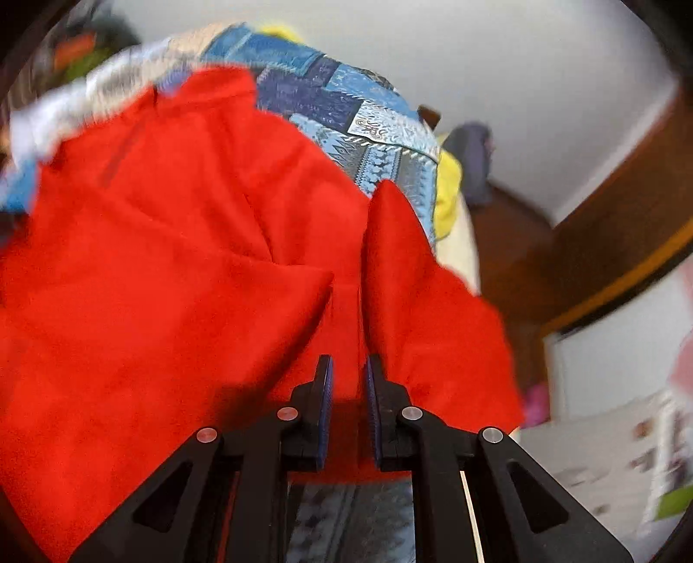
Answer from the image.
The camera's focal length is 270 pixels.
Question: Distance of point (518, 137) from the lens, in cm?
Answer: 112.5cm.

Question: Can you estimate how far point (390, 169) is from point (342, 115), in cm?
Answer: 12.9cm.

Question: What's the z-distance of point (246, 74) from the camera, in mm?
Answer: 209mm.

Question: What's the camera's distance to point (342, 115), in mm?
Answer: 310mm.

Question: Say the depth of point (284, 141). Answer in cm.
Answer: 19.9cm.

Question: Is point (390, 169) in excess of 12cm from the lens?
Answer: Yes.

